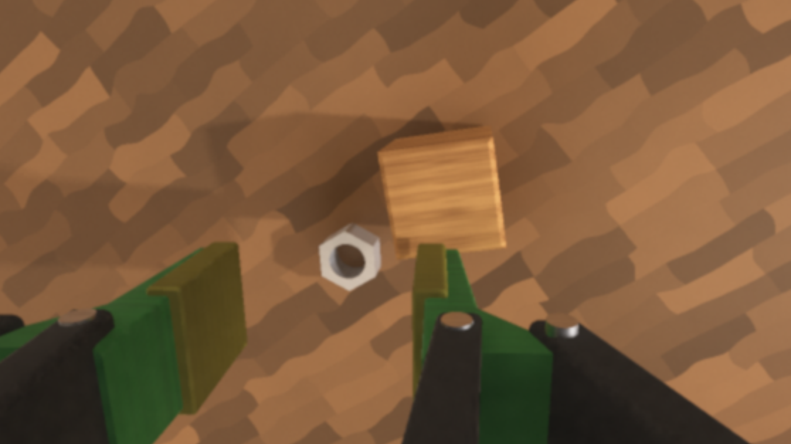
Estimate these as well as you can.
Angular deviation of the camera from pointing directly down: 20 degrees
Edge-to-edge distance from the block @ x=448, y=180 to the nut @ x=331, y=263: 1.0 centimeters
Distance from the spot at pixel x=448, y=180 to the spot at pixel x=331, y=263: 5.1 centimeters
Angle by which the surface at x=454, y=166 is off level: 0 degrees
